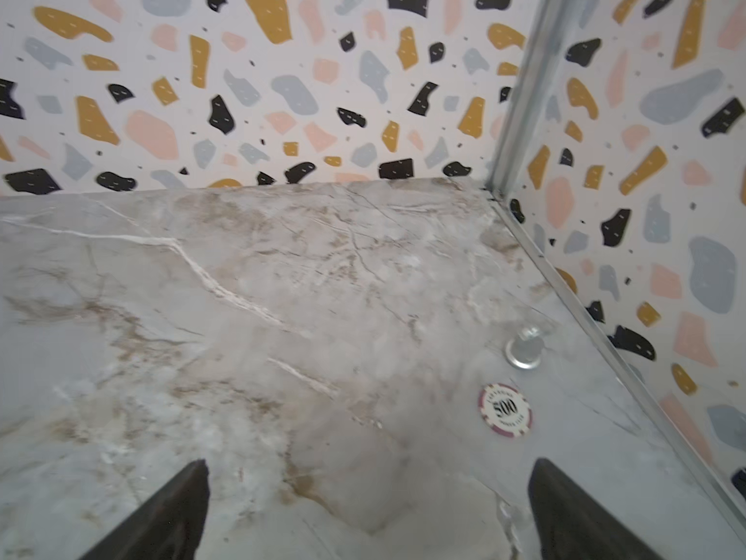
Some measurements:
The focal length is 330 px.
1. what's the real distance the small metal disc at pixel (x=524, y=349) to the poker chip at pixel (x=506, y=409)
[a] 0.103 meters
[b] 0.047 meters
[b]
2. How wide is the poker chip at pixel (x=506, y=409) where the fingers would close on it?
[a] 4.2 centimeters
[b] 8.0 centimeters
[a]
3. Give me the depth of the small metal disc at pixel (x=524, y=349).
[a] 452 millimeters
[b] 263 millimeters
[b]
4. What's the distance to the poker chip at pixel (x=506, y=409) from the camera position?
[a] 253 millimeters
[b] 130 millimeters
[a]
